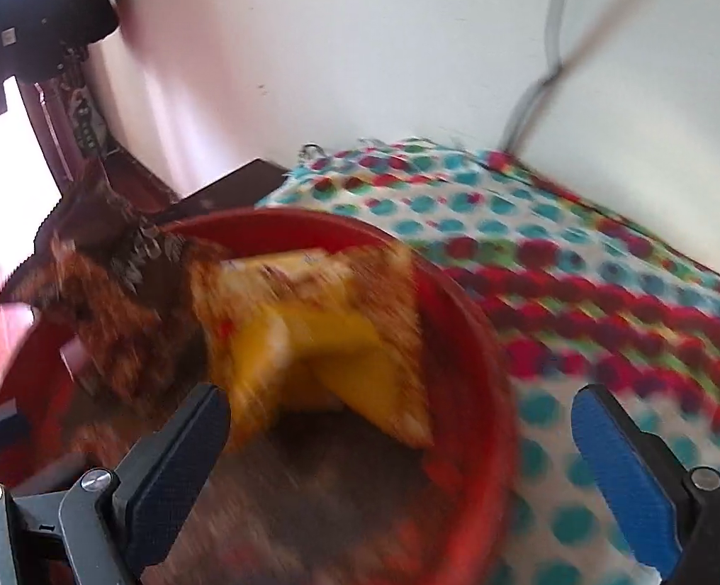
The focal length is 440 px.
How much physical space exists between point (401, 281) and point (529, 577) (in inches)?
7.10

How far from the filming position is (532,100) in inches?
13.52

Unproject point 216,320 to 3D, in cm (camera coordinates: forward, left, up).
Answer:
(23.1, 7.9, -1.6)

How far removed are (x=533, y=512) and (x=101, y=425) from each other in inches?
10.46

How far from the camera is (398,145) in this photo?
0.457 metres

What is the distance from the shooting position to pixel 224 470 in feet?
0.736

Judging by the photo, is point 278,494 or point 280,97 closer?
point 278,494

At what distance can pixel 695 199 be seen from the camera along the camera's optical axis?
0.894 ft

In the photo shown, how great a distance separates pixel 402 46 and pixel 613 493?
17.99 inches

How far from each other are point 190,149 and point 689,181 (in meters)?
1.132

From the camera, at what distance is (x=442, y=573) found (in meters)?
0.157

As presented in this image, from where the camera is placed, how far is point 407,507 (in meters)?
0.204

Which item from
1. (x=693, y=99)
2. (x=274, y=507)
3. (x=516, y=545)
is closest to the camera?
(x=516, y=545)

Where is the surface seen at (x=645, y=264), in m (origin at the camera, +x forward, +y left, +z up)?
(0.304, -0.235, 0.020)

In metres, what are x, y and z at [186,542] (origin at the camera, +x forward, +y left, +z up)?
(0.193, 0.096, -0.135)

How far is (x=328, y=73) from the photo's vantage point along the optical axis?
0.524 metres

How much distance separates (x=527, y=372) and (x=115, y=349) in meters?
0.247

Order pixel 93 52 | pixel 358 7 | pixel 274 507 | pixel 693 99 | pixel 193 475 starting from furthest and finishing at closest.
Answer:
1. pixel 93 52
2. pixel 358 7
3. pixel 693 99
4. pixel 274 507
5. pixel 193 475

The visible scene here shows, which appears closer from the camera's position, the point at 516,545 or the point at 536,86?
the point at 516,545

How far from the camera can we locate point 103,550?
0.051 metres

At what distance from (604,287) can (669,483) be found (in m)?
0.267

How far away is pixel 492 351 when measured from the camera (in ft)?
0.732

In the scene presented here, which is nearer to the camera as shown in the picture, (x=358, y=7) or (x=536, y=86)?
(x=536, y=86)
